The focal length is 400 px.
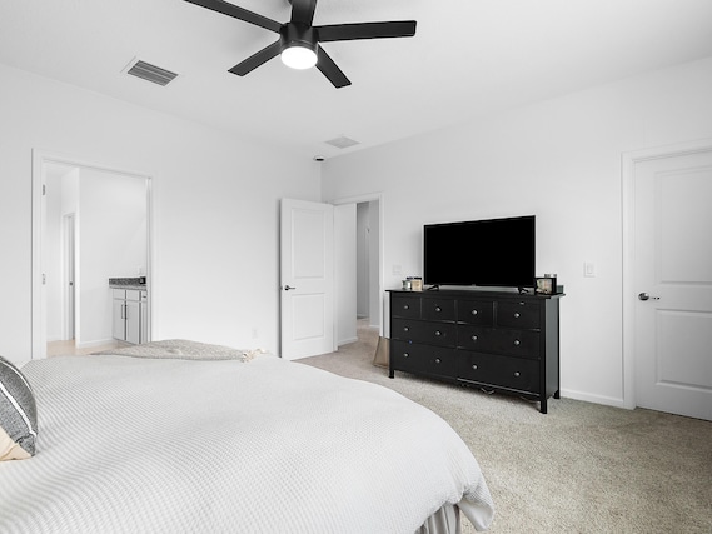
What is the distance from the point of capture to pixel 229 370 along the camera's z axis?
5.59 feet

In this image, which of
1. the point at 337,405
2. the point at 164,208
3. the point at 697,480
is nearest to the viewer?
the point at 337,405

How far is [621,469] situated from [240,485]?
7.30 feet

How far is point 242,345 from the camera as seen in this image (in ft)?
14.6

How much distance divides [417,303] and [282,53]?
245 centimetres

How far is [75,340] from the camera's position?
5523 millimetres

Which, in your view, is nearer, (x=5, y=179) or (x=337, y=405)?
(x=337, y=405)

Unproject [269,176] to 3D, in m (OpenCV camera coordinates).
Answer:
(-1.04, -1.08, 4.78)

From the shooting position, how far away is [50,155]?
3.16 m

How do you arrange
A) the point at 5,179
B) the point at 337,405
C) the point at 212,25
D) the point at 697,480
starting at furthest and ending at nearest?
the point at 5,179
the point at 212,25
the point at 697,480
the point at 337,405

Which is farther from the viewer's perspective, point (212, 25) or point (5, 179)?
point (5, 179)

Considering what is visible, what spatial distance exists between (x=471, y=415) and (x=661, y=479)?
1156 millimetres

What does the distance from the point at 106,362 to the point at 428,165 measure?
3487 mm

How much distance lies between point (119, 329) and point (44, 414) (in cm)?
483

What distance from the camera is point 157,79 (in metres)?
3.14

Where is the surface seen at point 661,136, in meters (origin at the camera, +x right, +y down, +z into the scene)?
(2.29, -0.98, 3.01)

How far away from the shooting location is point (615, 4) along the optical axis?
227cm

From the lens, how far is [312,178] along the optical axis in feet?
17.5

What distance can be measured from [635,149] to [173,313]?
4.26 meters

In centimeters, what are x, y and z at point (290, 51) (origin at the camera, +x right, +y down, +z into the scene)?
(-36, -119, 220)

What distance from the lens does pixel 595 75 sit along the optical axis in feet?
10.1

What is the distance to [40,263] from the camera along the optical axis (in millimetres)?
3103
